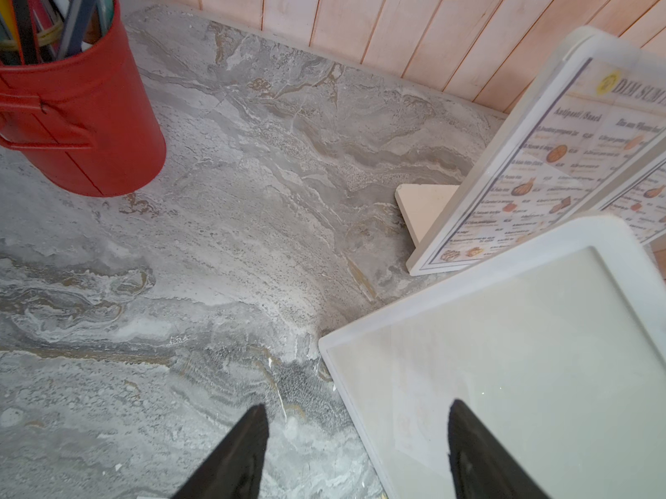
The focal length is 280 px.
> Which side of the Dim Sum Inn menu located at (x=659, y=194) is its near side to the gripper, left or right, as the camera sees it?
Left.
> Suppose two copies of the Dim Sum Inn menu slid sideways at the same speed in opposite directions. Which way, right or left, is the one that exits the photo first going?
Right.
